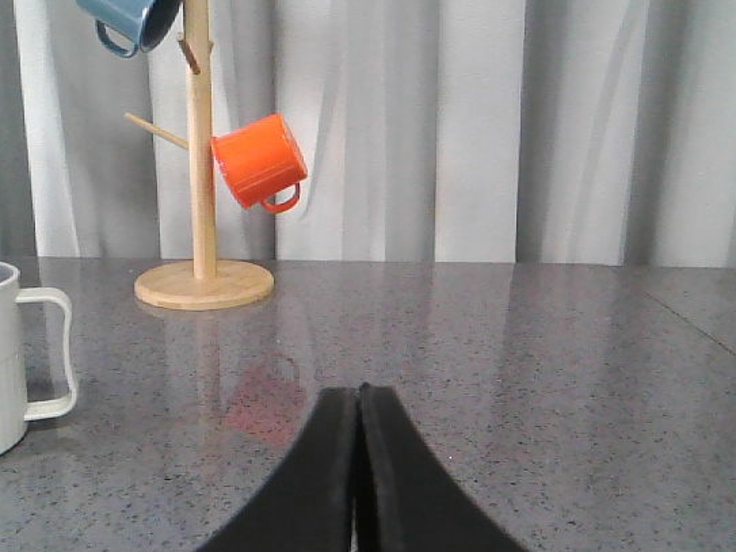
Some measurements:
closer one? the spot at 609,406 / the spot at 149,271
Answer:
the spot at 609,406
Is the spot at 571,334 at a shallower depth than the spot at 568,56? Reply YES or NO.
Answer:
YES
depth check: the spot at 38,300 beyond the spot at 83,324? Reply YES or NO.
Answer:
NO
